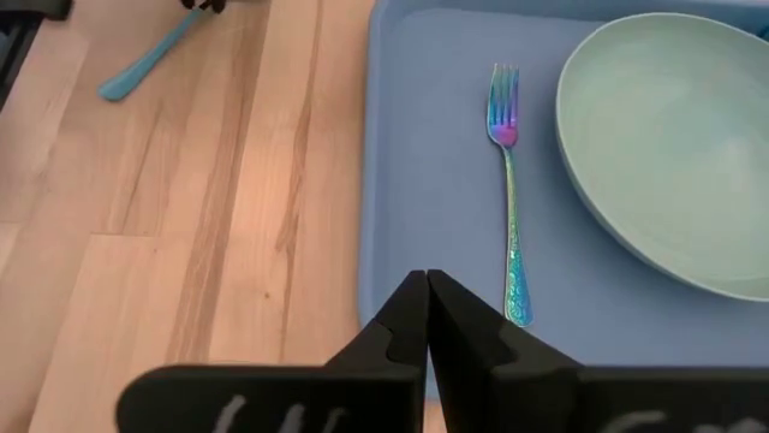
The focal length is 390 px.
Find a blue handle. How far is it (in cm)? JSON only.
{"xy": [121, 84], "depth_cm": 30.7}
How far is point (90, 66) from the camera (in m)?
0.313
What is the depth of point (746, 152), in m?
0.323
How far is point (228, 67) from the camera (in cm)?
32.1
